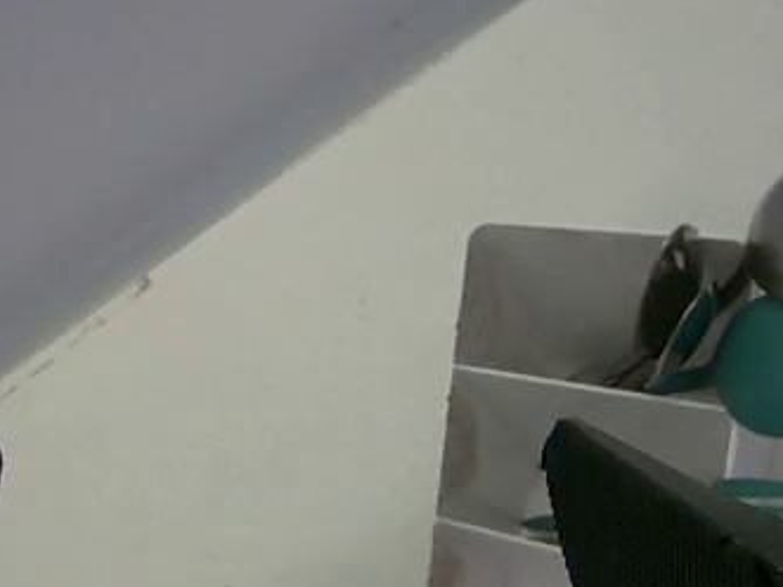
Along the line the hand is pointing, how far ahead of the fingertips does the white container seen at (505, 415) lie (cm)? 10.9 centimetres.
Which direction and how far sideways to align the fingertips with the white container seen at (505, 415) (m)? 0.084 metres to the right.
